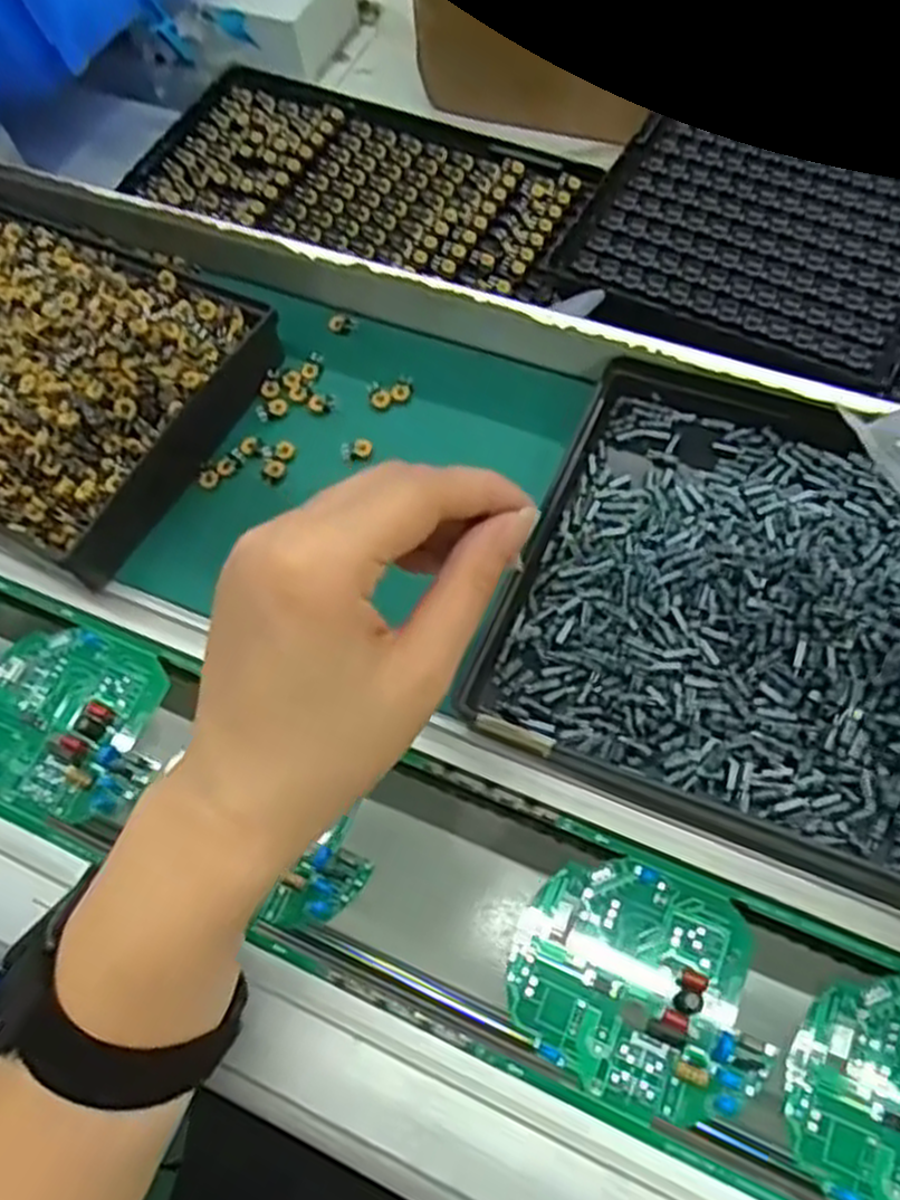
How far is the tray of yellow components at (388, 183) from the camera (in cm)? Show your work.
Opposite edges: (164, 133), (556, 239)
Real size ≈ 29.5 cm
Size in the image = √((556 − 164)² + (239 − 133)²) = 406 px
Focal length ≈ 880 px
Distance = focal length × real size ÷ size in the image = 880 × 29.5 ÷ 406 = 63.9 cm
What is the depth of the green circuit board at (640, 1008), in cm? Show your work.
Opposite edges: (657, 858), (740, 1187)
Real size ≈ 12.8 cm
Size in the image = √((740 − 657)² + (1187 − 858)²) = 339 px
Distance = focal length × real size ÷ size in the image = 880 × 12.8 ÷ 339 = 33.2 cm
